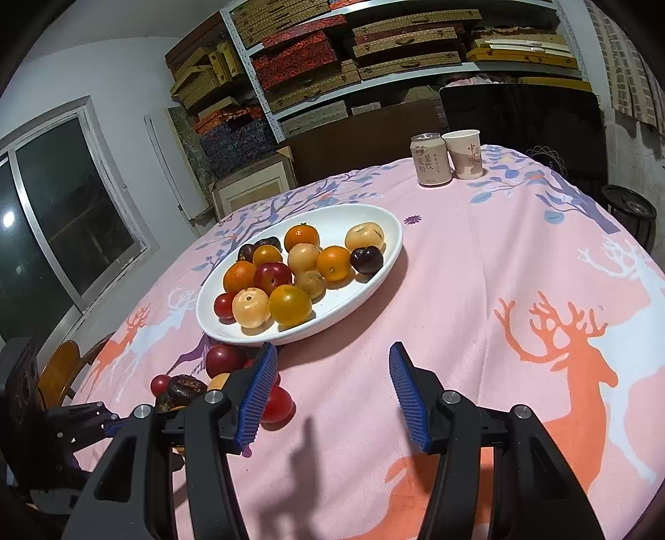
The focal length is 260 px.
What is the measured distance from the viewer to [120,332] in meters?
0.369

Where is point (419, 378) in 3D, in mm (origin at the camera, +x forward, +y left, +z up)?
(91, -33, -37)

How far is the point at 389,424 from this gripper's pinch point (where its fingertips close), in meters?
0.059

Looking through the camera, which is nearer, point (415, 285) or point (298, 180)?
point (415, 285)

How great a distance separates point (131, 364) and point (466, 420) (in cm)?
42.6

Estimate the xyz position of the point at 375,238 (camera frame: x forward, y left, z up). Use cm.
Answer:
(25.9, -4.2, 4.6)

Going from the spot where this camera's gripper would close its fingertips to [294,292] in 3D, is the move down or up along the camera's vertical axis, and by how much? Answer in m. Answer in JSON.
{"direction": "up", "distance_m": 0.029}

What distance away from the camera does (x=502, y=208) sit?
27.1 cm

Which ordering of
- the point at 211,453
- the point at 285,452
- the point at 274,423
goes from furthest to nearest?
the point at 274,423 > the point at 285,452 > the point at 211,453

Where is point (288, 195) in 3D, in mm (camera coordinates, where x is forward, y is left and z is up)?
(641, 121, 231)

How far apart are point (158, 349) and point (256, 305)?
7.77 inches

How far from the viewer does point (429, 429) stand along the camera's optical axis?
6.6 cm

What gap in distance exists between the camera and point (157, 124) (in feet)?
3.637

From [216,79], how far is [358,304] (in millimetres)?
1782

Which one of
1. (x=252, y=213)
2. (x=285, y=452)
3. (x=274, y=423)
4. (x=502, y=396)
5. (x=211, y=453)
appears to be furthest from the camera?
(x=252, y=213)

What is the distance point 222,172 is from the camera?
1574 mm

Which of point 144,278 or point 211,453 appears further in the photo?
point 144,278

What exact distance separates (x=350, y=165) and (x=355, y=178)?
805 millimetres

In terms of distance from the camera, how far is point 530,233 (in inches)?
7.94

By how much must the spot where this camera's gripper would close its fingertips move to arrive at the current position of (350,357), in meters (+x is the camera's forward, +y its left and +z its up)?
(0.064, -0.011, -0.021)

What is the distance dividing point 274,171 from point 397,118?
2.446 ft

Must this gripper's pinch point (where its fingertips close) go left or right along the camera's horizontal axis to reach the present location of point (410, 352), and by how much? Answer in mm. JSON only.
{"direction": "right", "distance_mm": 53}

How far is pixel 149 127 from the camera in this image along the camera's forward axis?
3.510ft

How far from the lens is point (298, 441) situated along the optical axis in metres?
0.147

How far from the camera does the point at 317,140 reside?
1.240m

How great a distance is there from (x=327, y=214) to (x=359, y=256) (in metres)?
0.164

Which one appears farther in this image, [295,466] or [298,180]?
[298,180]
